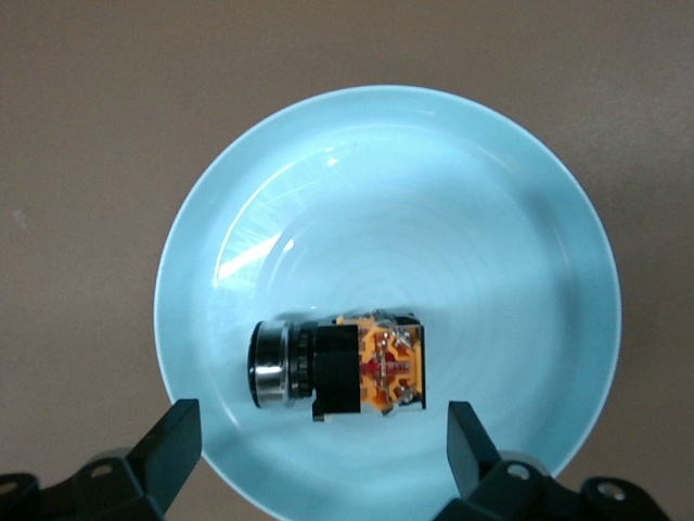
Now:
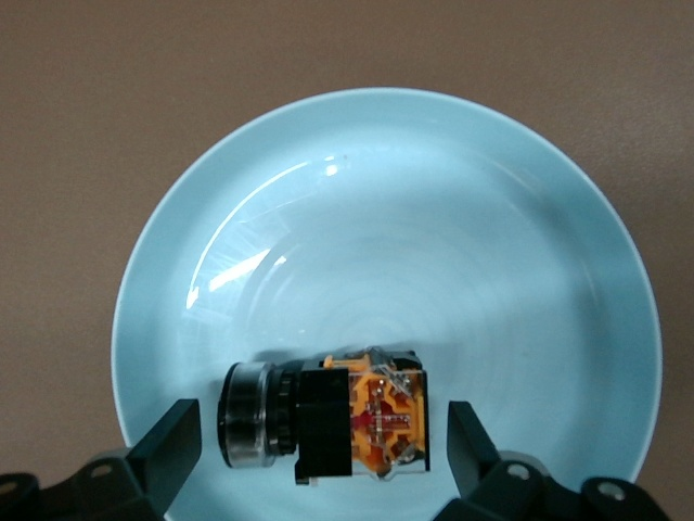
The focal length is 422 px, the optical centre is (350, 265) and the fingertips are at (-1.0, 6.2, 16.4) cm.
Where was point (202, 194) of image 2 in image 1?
[230, 177]
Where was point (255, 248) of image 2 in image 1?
[275, 223]
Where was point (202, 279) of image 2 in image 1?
[228, 251]
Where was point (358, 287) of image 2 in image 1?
[365, 257]
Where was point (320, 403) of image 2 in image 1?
[334, 353]
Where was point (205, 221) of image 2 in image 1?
[232, 201]
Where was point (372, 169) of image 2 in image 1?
[378, 156]
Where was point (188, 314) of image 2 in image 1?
[216, 282]
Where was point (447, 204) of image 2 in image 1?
[443, 187]
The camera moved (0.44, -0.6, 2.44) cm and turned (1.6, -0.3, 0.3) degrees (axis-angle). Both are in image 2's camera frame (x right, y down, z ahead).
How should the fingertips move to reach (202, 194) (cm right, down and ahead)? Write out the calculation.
Match in image 1: (230, 177)
Lens distortion: small
Corrected for the turn = (230, 177) rotated by (-1.6, 0.3, -0.3) degrees = (233, 190)
Disparity in x = 233 − 202 = 31 px
Pixels from centre = 233 − 350 = -117 px
Depth = (focal length × move right − pixels from centre × move ahead) ÷ disparity = (422 × 0.44 − (-117) × 2.44) ÷ 31 = (185.68 − (-285.48)) ÷ 31 = 471.16 ÷ 31 = 15.2 cm
Right of the camera = (x − centre x) × depth ÷ focal length = (202 − 350) × 15.2 ÷ 422 = -5.3 cm
Down from the camera = (y − centre y) × depth ÷ focal length = (194 − 265) × 15.2 ÷ 422 = -2.6 cm
Offset = (right, down, depth) − fingertips = (-5.3, -2.6, 15.2) − (-1.0, 6.2, 16.4) = (-4.3, -8.8, -1.2) cm
Is that point where the fingertips would close? no
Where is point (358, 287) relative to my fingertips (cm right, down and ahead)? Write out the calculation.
Match in image 1: (365, 257)
Lens distortion: small
Corrected for the turn = (365, 257) rotated by (-1.6, 0.3, -0.3) degrees = (367, 269)
Disparity in y = 269 − 287 = -18 px
Pixels from centre = 269 − 265 = 4 px
Depth = (focal length × move down − pixels from centre × move ahead) ÷ disparity = (422 × (-0.6) − 4 × 2.44) ÷ (-18) = (-253.2 − 9.76) ÷ (-18) = -262.96 ÷ (-18) = 14.6 cm
Right of the camera = (x − centre x) × depth ÷ focal length = (358 − 350) × 14.6 ÷ 422 = 0.3 cm
Down from the camera = (y − centre y) × depth ÷ focal length = (287 − 265) × 14.6 ÷ 422 = 0.8 cm
Offset = (right, down, depth) − fingertips = (0.3, 0.8, 14.6) − (-1.0, 6.2, 16.4) = (1.3, -5.4, -1.8) cm
Is that point where the fingertips would close? no
